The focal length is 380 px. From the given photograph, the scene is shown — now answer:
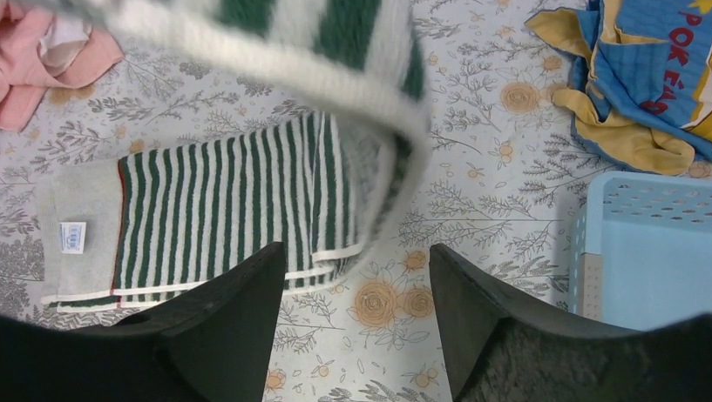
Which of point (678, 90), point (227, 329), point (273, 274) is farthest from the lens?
point (678, 90)

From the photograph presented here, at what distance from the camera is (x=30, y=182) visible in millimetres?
489

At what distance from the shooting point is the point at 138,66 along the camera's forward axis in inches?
20.78

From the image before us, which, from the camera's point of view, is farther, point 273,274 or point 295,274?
point 295,274

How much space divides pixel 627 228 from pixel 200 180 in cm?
43.9

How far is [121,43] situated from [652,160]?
2.219ft

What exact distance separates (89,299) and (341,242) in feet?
0.946

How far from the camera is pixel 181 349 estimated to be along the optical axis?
64mm

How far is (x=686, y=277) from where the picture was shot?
31.3cm

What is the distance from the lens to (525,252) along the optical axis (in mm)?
347

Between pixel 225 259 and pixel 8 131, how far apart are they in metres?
0.409

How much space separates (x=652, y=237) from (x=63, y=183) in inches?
25.73

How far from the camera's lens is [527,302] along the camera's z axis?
0.286 feet

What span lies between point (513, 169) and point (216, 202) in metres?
0.319

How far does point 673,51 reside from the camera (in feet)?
1.115

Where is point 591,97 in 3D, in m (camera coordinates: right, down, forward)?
(0.222, -0.098, 0.355)

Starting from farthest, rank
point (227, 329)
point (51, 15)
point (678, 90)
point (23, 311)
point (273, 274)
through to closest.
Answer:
point (51, 15), point (23, 311), point (678, 90), point (273, 274), point (227, 329)

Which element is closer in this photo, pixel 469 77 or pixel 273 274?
pixel 273 274

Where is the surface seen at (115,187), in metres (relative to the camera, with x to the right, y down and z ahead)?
(-0.293, -0.016, 0.457)

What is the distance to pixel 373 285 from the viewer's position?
0.363 metres

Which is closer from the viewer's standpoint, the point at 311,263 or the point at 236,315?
the point at 236,315

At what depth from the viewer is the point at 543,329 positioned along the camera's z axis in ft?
0.214

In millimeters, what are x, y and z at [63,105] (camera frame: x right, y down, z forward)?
(-411, -134, 528)
